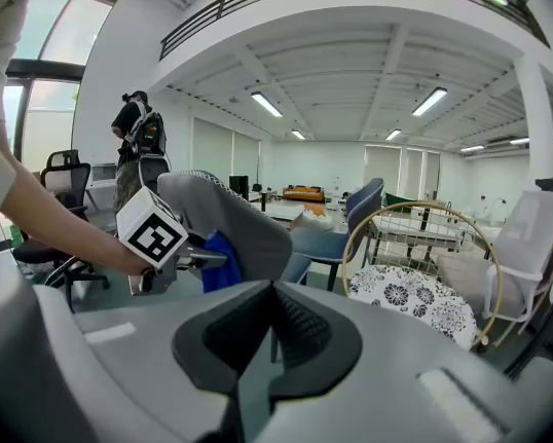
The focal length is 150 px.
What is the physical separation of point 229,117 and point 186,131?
1.586 meters

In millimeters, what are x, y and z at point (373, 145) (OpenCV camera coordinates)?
(3456, -2621, 4582)

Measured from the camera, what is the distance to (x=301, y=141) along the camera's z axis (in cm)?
513.4

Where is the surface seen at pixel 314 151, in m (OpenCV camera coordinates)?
(1.361, -2.493, 5.148)

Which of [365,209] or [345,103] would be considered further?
[345,103]

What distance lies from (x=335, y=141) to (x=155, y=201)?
19.490ft

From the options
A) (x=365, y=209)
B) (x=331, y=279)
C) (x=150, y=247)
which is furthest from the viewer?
(x=331, y=279)

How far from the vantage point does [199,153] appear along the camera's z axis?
11.287 feet

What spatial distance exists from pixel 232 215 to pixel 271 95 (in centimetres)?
365.1

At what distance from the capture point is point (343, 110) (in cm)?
318.9

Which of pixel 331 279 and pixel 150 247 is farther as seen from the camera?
pixel 331 279

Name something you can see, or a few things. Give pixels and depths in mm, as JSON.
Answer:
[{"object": "backrest", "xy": [240, 219], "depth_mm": 289}, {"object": "cloth", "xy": [223, 278], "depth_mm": 292}]

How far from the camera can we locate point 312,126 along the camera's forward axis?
4667 millimetres

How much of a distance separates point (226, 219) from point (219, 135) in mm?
4650

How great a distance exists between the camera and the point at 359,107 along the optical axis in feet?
9.475

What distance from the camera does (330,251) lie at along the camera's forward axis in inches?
32.36

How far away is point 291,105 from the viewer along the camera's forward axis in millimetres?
3044

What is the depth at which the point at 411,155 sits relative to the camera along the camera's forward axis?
427.4 cm
